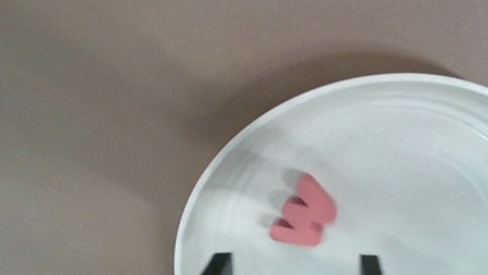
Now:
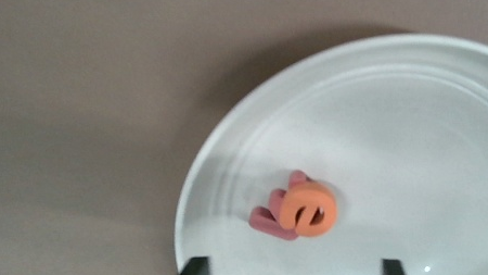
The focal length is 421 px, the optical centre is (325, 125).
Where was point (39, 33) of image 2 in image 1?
out of view
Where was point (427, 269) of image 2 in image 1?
out of view
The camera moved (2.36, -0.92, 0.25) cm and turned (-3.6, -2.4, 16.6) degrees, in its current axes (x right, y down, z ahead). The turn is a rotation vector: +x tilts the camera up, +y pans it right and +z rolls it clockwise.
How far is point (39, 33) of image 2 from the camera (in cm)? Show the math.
Same point in image 1: out of view, so can't triangulate
Estimated depth ≈ 16.8 cm
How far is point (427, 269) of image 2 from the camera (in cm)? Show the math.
Same point in image 1: out of view, so can't triangulate
Estimated depth ≈ 22.9 cm
